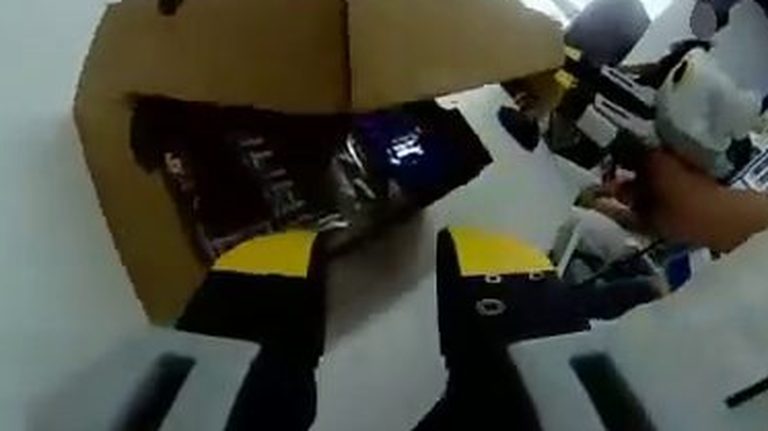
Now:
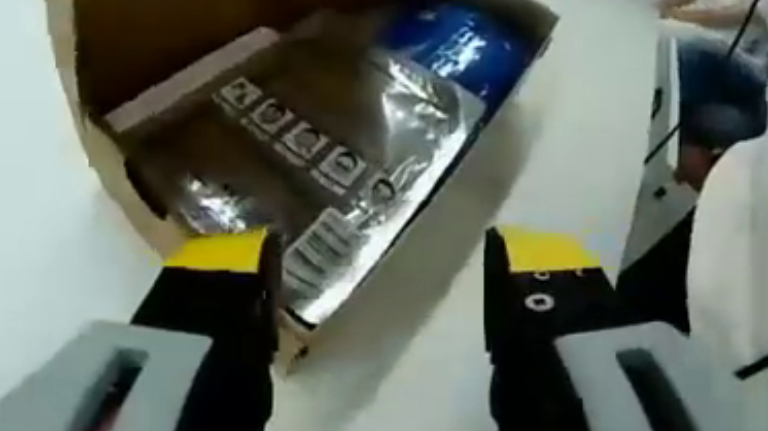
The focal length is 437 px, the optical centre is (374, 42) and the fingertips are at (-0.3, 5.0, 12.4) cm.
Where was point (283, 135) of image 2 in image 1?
[250, 152]
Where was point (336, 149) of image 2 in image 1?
[287, 182]
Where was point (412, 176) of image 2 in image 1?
[333, 229]
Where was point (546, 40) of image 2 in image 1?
[474, 173]
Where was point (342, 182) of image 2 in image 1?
[281, 208]
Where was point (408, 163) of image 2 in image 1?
[333, 218]
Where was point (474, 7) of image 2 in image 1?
[427, 121]
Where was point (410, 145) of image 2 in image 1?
[343, 206]
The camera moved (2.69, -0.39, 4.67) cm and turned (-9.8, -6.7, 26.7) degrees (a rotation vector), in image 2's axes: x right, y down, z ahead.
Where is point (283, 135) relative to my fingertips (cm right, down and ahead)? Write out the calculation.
Same point in image 1: (250, 152)
Lens distortion: small
With the camera's turn undone = (250, 152) rotated by (9.8, 6.7, -26.7) degrees = (348, 106)
Disparity in x = 348 − 283 = 65 px
Pixels from centre = 348 − 374 = -26 px
Depth = (focal length × move right − pixels from centre × move ahead) ÷ disparity = (437 × 2.69 − (-26) × 4.67) ÷ 65 = (1175.53 − (-121.42)) ÷ 65 = 1296.95 ÷ 65 = 20.0 cm
Right of the camera = (x − centre x) × depth ÷ focal length = (283 − 374) × 20.0 ÷ 437 = -4.2 cm
Down from the camera = (y − centre y) × depth ÷ focal length = (135 − 42) × 20.0 ÷ 437 = 4.3 cm
From the fingertips = (right, down, depth) − fingertips = (-4.2, 4.3, 20.0) − (-0.3, 5.0, 12.4) = (-3.9, -0.7, 7.6) cm
Between the fingers? no
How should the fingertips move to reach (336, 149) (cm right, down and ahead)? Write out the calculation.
Same point in image 1: (287, 182)
Lens distortion: small
With the camera's turn undone = (287, 182) rotated by (9.8, 6.7, -26.7) degrees = (392, 116)
Disparity in x = 392 − 336 = 56 px
Pixels from centre = 392 − 374 = 18 px
Depth = (focal length × move right − pixels from centre × move ahead) ÷ disparity = (437 × 2.69 − 18 × 4.67) ÷ 56 = (1175.53 − 84.06) ÷ 56 = 1091.47 ÷ 56 = 19.5 cm
Right of the camera = (x − centre x) × depth ÷ focal length = (336 − 374) × 19.5 ÷ 437 = -1.7 cm
Down from the camera = (y − centre y) × depth ÷ focal length = (149 − 42) × 19.5 ÷ 437 = 4.8 cm
From the fingertips = (right, down, depth) − fingertips = (-1.7, 4.8, 19.5) − (-0.3, 5.0, 12.4) = (-1.4, -0.2, 7.1) cm
Between the fingers? no
